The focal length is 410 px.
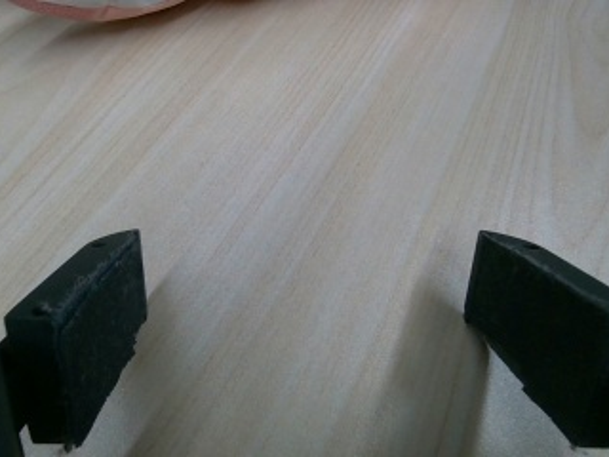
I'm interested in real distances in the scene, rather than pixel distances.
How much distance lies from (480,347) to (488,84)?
0.09m

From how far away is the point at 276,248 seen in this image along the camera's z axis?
113 mm

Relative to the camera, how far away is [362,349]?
0.10 m

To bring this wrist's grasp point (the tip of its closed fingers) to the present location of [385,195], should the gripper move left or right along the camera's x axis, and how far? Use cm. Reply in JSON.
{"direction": "right", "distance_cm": 2.3}

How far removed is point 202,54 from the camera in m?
0.15

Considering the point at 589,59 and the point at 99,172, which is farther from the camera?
the point at 589,59

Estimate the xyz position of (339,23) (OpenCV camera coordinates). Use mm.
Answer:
(13, -78, 159)

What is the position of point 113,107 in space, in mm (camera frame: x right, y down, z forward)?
(-63, -40, 132)

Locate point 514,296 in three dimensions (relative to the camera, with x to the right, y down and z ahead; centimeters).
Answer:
(3.9, 1.3, 8.0)

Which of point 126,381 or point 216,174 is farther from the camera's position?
point 216,174

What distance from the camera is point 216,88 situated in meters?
0.14

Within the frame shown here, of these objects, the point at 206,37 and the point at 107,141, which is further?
the point at 206,37

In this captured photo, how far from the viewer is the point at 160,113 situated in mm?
132

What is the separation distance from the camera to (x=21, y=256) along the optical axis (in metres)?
0.11

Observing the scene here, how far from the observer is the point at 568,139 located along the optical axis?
5.47 inches

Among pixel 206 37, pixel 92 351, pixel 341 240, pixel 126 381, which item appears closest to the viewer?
pixel 92 351

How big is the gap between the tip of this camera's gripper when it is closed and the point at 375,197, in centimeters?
2.8

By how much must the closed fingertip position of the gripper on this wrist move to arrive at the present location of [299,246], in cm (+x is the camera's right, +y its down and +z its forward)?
(-0.2, -0.3, 0.0)

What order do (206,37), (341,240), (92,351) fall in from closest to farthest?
(92,351)
(341,240)
(206,37)

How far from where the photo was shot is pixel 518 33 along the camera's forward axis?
6.40 inches

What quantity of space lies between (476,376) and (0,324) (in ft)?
0.39

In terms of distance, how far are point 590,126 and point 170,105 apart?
139 millimetres

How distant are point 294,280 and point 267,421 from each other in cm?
3.5

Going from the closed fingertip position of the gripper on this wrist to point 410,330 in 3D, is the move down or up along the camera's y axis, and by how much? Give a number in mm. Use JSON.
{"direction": "down", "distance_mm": 18}

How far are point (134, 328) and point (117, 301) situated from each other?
0.041 feet

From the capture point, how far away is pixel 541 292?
74mm

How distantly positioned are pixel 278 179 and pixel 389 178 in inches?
1.31
